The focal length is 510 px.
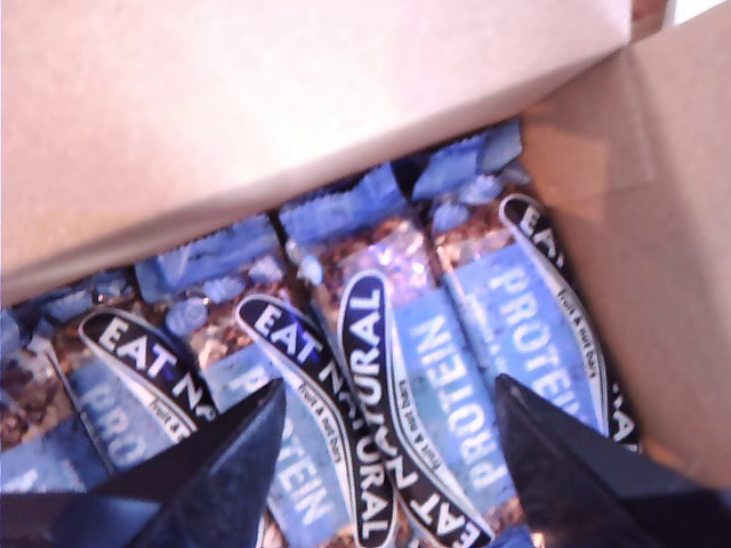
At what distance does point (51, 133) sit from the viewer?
80 mm

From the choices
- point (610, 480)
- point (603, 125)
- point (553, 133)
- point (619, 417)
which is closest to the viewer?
point (610, 480)

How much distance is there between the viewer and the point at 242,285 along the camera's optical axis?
0.16m

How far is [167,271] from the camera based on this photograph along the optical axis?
16.0cm

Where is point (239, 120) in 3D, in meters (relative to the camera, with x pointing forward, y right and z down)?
(0.088, -0.023, -0.027)

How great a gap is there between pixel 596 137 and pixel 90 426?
0.16m

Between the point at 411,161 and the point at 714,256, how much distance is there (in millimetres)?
82

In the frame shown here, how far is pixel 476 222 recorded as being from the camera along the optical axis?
0.508ft

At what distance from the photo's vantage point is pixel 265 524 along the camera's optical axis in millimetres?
166

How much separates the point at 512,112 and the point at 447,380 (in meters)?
0.08

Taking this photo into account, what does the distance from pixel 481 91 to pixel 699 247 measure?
0.188ft

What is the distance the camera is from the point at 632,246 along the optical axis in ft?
0.42

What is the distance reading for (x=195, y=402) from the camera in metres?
0.16

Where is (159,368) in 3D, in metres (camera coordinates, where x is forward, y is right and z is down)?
(0.158, -0.065, 0.027)

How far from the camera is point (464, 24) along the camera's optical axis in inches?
3.64

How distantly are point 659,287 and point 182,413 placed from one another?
0.453ft

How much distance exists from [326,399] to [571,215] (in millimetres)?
94

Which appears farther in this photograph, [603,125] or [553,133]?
[553,133]

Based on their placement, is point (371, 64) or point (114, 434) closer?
point (371, 64)

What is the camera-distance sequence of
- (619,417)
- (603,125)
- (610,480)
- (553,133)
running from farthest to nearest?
(619,417), (553,133), (603,125), (610,480)

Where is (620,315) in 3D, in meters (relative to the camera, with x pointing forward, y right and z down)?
(0.148, 0.070, 0.010)

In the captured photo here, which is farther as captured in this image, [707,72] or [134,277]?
[134,277]

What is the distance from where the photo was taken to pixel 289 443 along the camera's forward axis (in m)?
0.16
